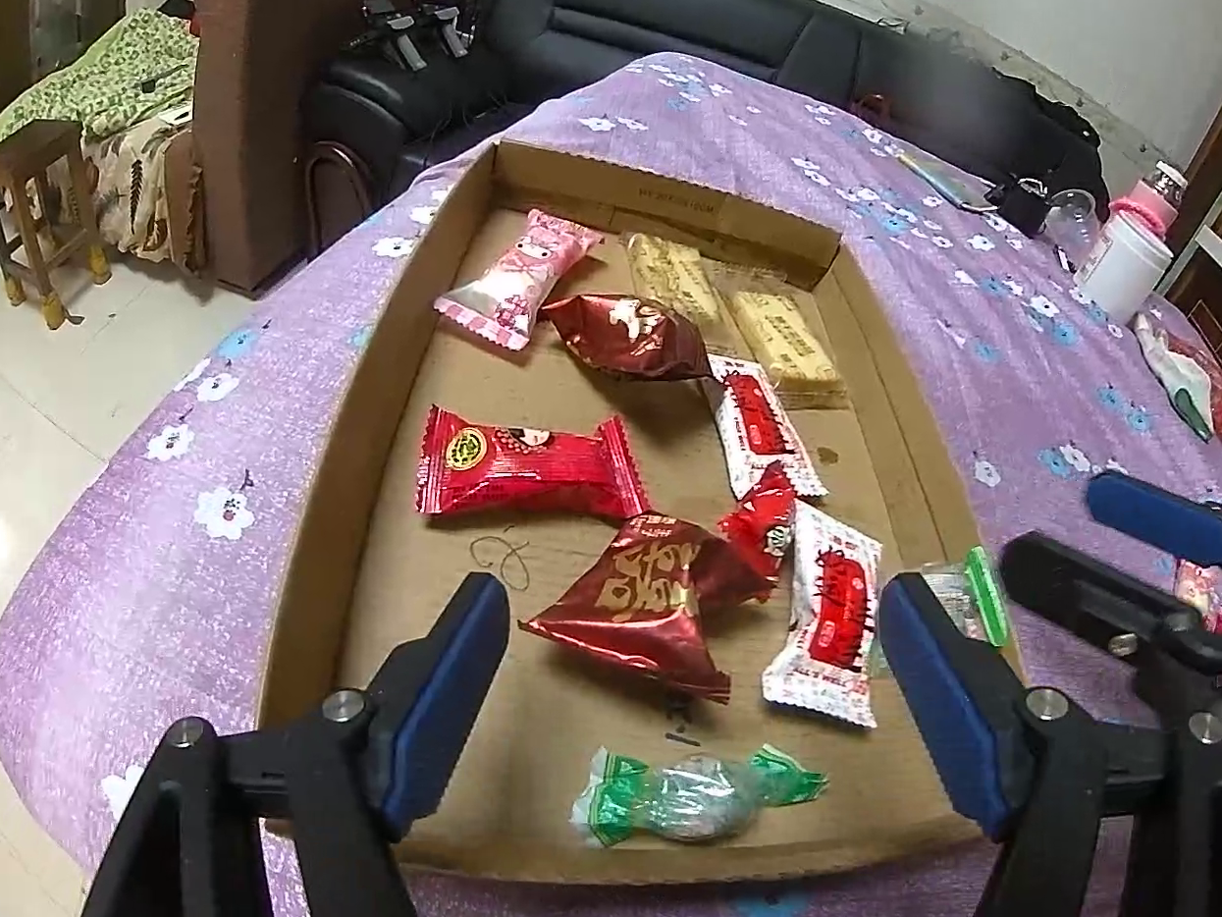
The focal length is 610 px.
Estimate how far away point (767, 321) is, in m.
0.291
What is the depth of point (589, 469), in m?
0.181
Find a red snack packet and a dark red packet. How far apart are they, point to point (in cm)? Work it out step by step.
Red snack packet: at (473, 464), depth ≈ 17.1 cm
Dark red packet: at (631, 337), depth ≈ 21.3 cm
Offset across the image ≈ 6.1 cm
Depth offset = 21.3 - 17.1 = 4.2 cm
Total distance = sqrt(offset across the image^2 + depth offset^2) = sqrt(6.1^2 + 4.2^2) = 7.4 cm
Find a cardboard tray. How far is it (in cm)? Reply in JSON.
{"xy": [369, 575], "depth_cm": 15.0}
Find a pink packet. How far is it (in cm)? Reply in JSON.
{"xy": [495, 305], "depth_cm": 22.4}
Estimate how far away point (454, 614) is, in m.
0.095
